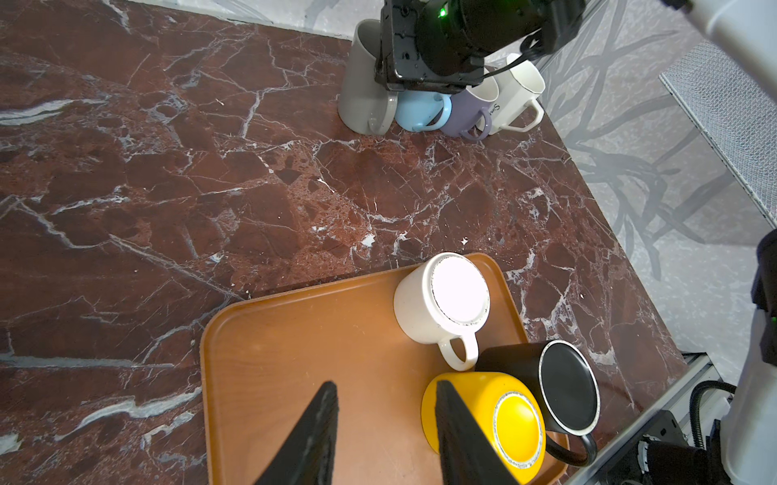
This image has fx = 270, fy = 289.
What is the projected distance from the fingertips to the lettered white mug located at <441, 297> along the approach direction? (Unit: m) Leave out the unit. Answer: 0.158
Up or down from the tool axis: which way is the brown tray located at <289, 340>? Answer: down
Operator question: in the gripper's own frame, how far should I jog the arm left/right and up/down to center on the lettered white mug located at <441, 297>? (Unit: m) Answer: right by 0.057 / down by 0.081
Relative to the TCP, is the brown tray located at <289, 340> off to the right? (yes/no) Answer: No
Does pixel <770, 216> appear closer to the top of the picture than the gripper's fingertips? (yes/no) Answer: Yes
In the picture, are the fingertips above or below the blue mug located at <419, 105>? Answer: Below
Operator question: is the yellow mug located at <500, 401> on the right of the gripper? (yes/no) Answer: Yes
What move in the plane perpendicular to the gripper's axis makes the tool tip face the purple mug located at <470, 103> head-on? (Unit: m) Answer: right by 0.140 / up by 0.077
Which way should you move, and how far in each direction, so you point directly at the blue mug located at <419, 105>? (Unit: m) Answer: right by 0.054 / up by 0.075
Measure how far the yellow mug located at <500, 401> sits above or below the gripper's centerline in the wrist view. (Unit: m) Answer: down by 0.132
